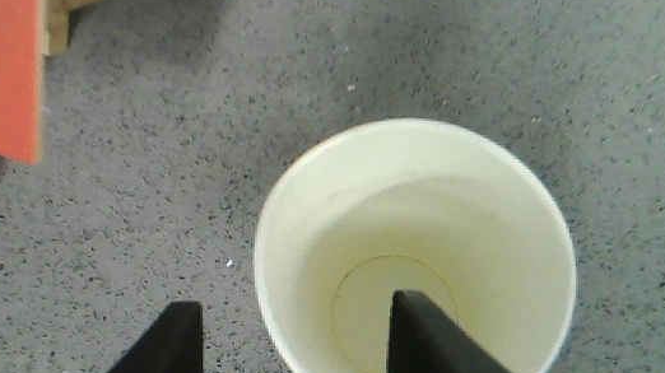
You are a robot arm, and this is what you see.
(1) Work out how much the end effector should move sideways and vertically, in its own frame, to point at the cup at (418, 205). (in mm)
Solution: Go 47 mm right and 21 mm down.
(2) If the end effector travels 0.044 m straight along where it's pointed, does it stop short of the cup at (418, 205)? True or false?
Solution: true
